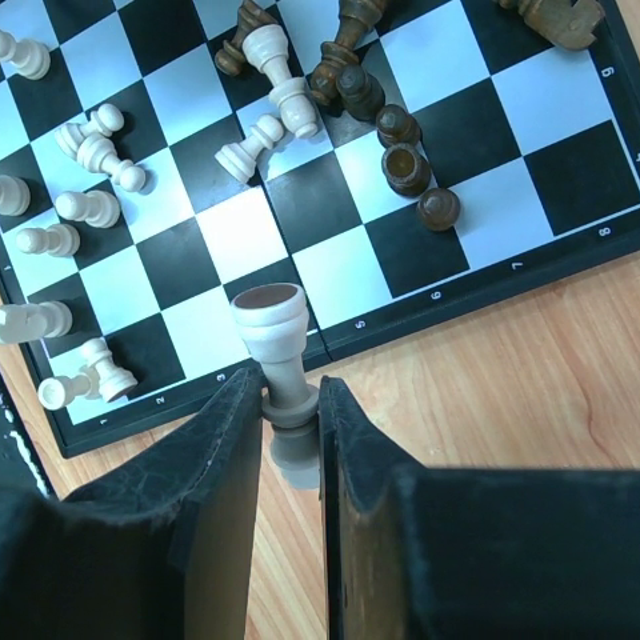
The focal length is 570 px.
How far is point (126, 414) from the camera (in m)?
0.261
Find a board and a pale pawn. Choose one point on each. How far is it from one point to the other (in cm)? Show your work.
Board: pixel (544, 136), depth ≈ 20.5 cm
Pale pawn: pixel (238, 156), depth ≈ 22.1 cm
Difference in the image plane ≈ 11.3 cm
Depth difference = 22.1 - 20.5 = 1.6 cm
Distance = √(difference in the image plane² + depth difference²) = √(11.3² + 1.6²) = 11.4 cm
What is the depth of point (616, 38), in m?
0.197
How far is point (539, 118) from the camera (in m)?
0.205
